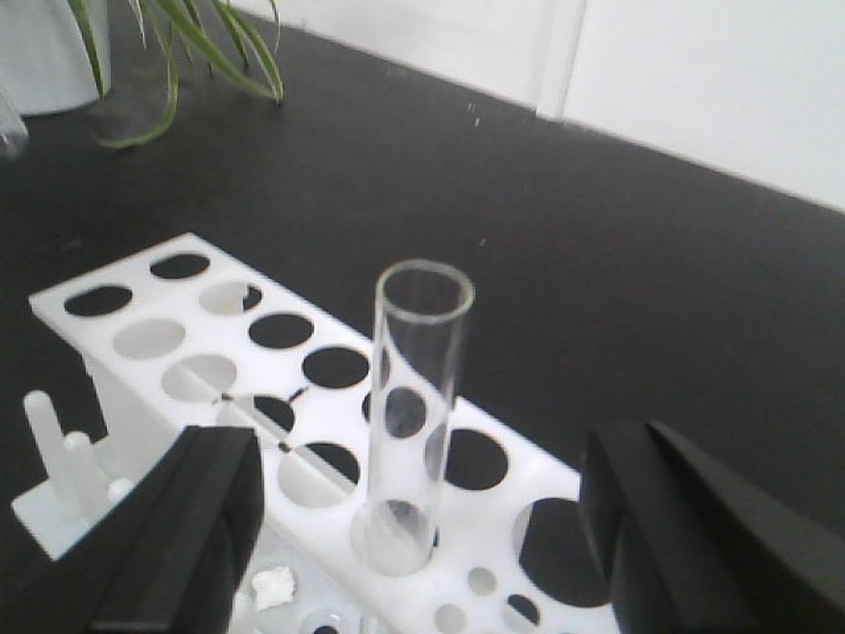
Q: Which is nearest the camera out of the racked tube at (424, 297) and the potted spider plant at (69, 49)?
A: The racked tube
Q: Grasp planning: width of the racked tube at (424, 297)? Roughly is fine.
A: Roughly 17 millimeters
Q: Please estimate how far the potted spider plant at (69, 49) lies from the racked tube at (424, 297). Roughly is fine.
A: Roughly 583 millimeters
